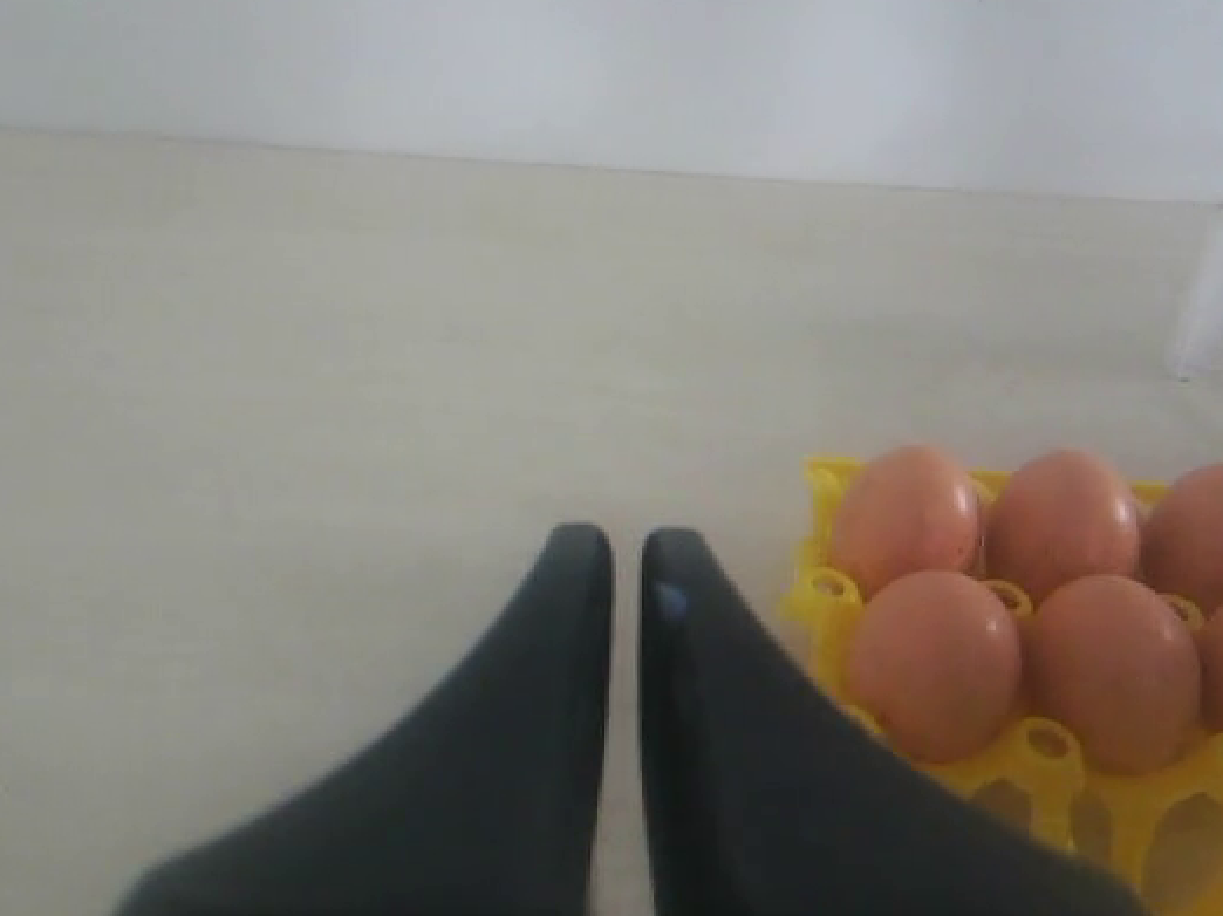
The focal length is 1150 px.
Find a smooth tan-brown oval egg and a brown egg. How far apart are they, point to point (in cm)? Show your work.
Smooth tan-brown oval egg: pixel (907, 518), depth ≈ 33.5 cm
Brown egg: pixel (938, 659), depth ≈ 29.2 cm
Difference in the image plane ≈ 2.9 cm
Depth difference = 33.5 − 29.2 = 4.3 cm
Distance = √(difference in the image plane² + depth difference²) = √(2.9² + 4.3²) = 5.2 cm
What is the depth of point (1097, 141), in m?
0.682
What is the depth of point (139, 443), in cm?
43.6
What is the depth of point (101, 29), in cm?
64.5
